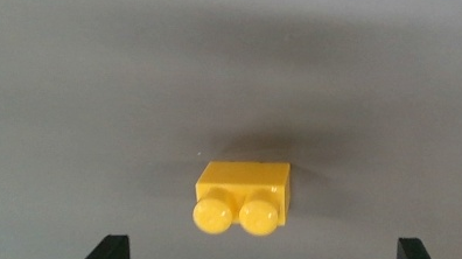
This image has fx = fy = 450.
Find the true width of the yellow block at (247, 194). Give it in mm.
Close to 63 millimetres.
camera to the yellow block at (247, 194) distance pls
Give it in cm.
Maybe 30.9 centimetres.
